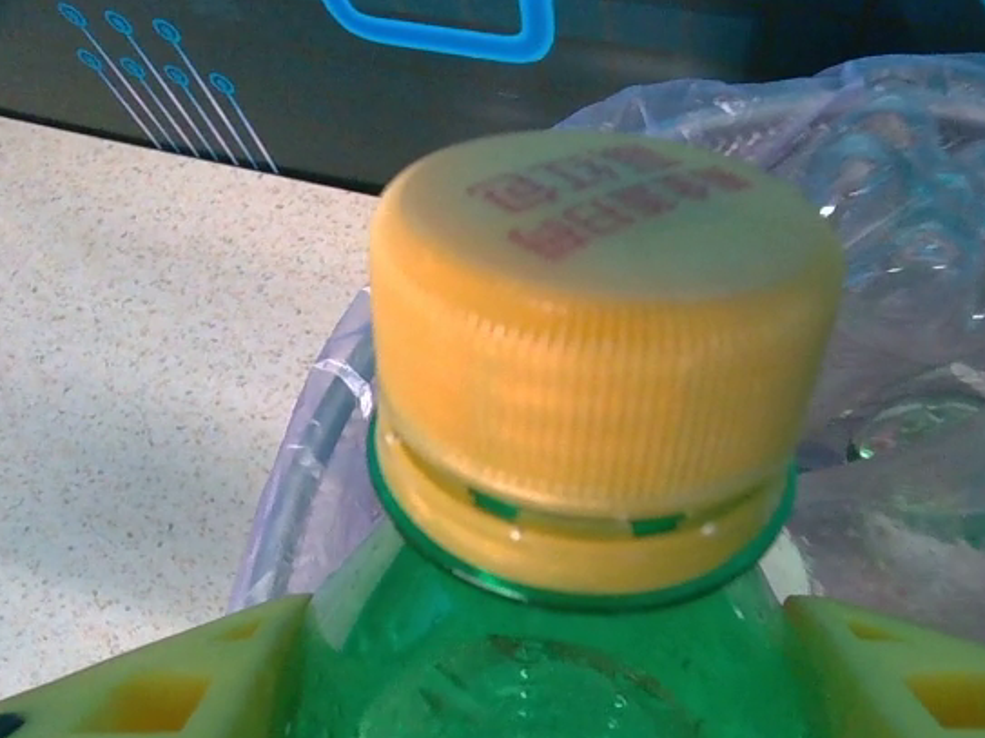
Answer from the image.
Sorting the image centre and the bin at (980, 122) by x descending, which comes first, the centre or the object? The object
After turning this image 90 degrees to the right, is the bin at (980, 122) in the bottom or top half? Bottom
